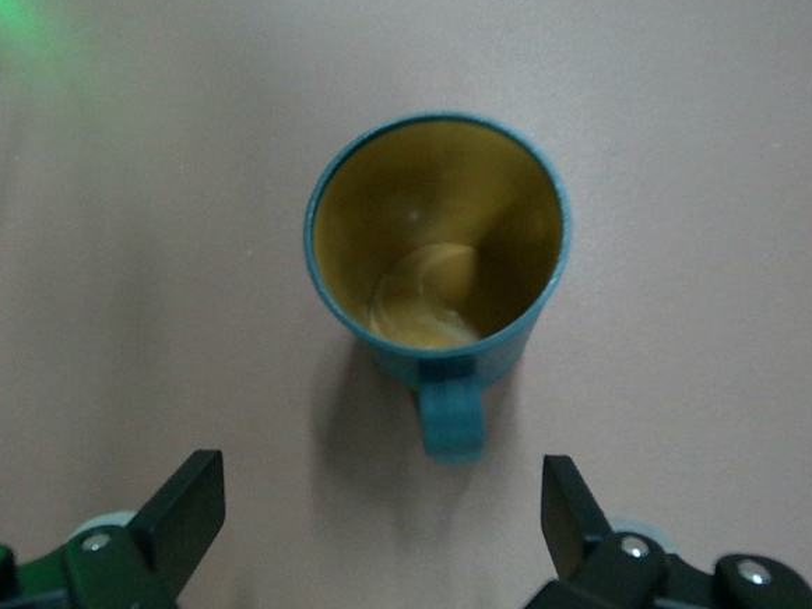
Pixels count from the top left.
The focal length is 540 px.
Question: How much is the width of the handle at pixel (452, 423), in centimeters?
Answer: 1.8 centimeters

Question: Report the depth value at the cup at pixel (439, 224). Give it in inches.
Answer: 9.6 inches

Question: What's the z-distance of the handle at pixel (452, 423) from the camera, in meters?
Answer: 0.157 meters

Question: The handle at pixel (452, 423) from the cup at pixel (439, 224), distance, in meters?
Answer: 0.110 meters

